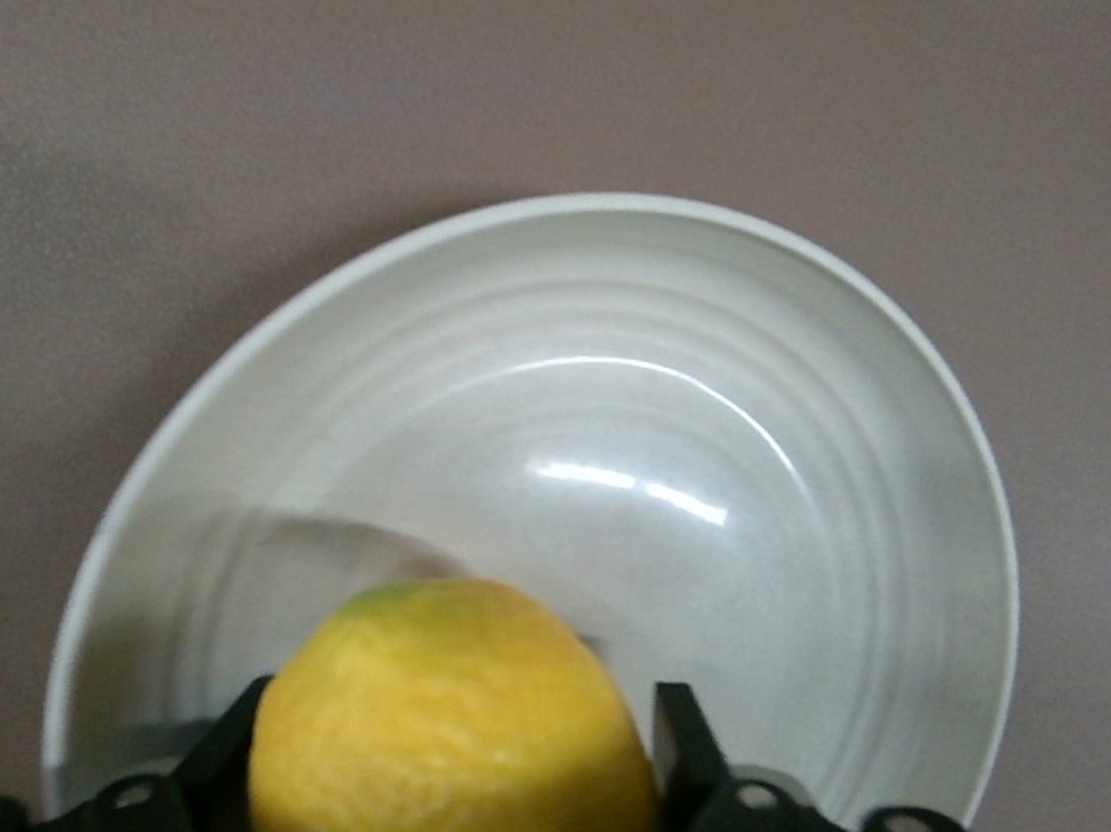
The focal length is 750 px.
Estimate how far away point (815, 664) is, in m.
0.178
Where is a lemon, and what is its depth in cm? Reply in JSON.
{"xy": [448, 751], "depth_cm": 10.4}
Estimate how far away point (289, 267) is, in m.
0.138
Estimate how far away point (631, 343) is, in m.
0.150
